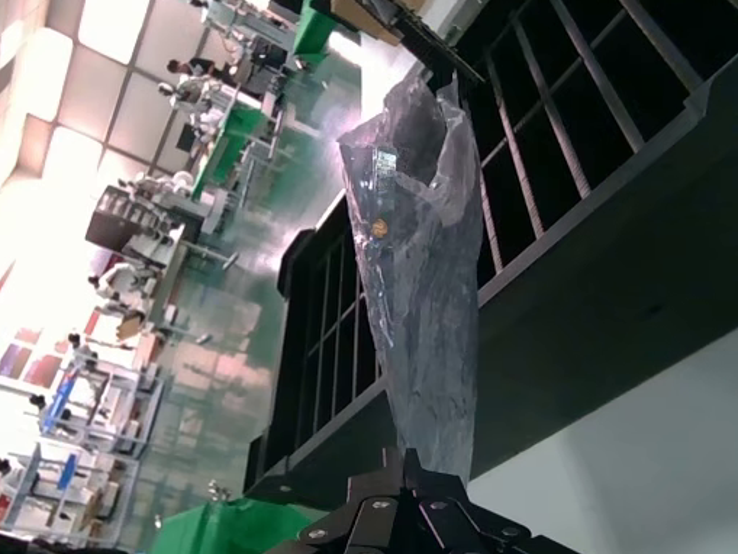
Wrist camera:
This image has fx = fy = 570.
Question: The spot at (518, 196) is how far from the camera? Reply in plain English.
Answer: It's roughly 44.1 cm from the lens.

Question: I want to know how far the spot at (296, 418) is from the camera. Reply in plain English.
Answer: 60.2 cm, roughly.

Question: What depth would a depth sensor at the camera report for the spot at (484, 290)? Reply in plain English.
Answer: I'd estimate 35.2 cm.

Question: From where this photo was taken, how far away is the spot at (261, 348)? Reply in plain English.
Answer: 411.6 cm.

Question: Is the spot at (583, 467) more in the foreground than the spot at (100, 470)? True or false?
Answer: true

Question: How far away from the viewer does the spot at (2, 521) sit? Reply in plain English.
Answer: 627.8 cm or so.

